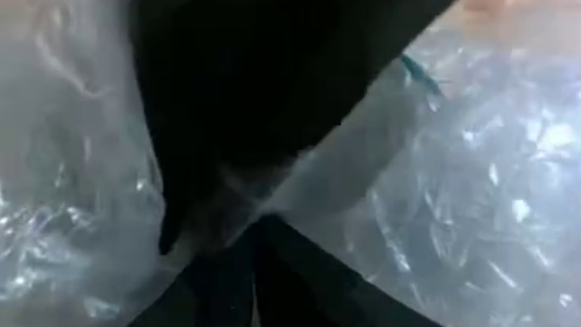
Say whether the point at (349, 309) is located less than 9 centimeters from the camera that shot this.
Yep.
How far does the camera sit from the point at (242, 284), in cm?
Around 7.3 centimeters.
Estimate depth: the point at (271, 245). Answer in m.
Around 0.088 meters.
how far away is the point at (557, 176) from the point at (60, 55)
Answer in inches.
Around 5.9 inches.
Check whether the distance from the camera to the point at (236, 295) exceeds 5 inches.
Nope.
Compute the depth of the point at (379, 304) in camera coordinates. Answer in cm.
Around 6.9 centimeters.
